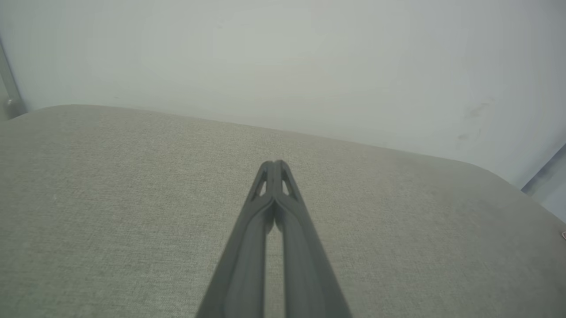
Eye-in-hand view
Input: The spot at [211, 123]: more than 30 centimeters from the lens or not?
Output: yes
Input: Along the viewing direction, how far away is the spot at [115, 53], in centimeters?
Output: 54.8 centimeters
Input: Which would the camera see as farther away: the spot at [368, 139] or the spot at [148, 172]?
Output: the spot at [368, 139]
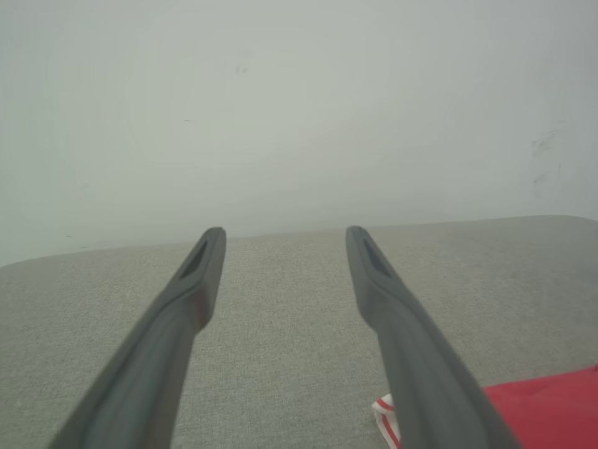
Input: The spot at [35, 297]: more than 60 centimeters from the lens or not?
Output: no
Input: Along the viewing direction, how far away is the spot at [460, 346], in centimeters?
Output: 28.7 centimeters
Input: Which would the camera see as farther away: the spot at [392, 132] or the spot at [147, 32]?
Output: the spot at [392, 132]
